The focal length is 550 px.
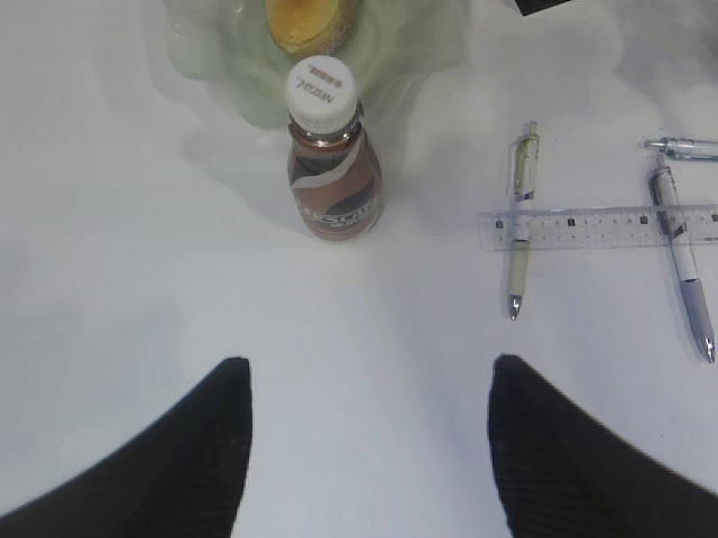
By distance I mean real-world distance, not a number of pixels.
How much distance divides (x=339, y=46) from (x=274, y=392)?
0.844ft

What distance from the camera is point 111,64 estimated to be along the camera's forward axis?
1.445 feet

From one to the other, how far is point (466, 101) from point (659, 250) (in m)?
0.176

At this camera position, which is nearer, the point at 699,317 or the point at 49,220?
the point at 699,317

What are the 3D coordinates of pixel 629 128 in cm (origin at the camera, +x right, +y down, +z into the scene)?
(20.2, -9.2, 41.7)

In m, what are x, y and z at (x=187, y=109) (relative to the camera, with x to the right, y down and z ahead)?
(-0.133, -0.110, 0.428)

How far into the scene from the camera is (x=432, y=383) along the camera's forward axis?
1.207 ft

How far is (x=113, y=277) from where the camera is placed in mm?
392

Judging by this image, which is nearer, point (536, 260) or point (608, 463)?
point (608, 463)

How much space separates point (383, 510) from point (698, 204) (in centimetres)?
30.4

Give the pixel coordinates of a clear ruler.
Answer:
[600,228]

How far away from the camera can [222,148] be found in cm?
41.8

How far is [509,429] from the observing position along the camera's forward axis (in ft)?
0.344

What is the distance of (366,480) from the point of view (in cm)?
35.3

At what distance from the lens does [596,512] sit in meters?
0.070

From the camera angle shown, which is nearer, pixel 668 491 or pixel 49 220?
pixel 668 491

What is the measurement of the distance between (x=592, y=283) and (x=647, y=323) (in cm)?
4.4

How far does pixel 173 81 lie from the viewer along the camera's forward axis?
0.435 meters

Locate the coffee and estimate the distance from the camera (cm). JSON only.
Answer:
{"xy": [333, 168], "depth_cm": 28.5}
